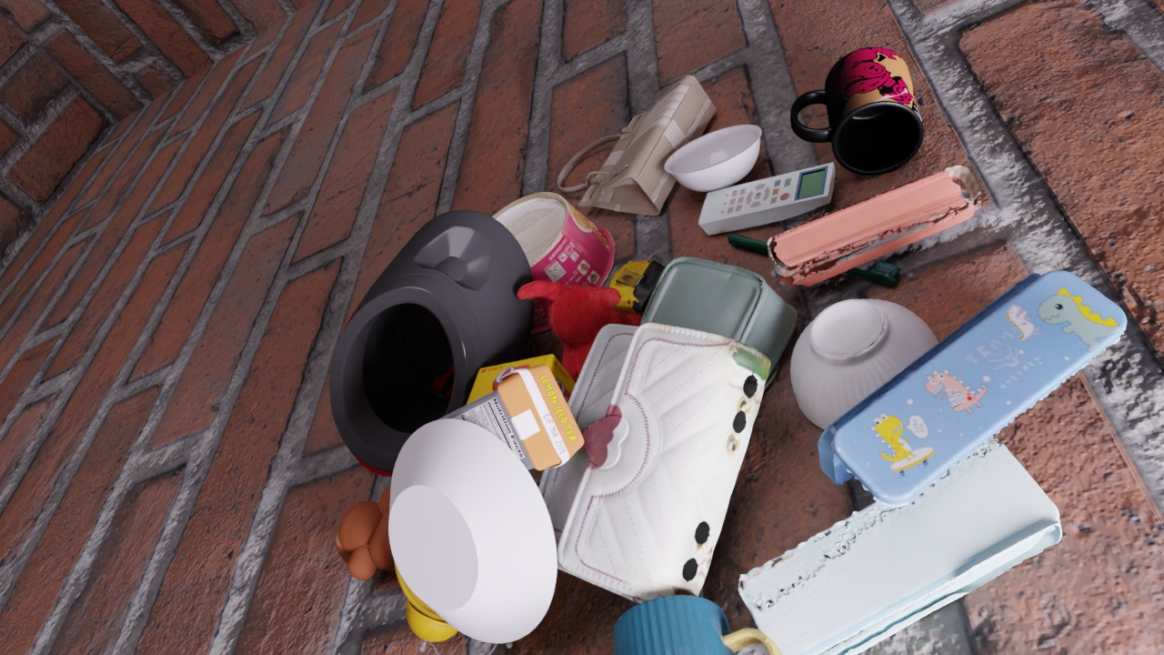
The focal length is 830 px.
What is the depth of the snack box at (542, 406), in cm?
75.0
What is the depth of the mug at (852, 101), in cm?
81.8
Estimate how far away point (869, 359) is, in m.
0.62
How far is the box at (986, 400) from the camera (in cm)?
56.9
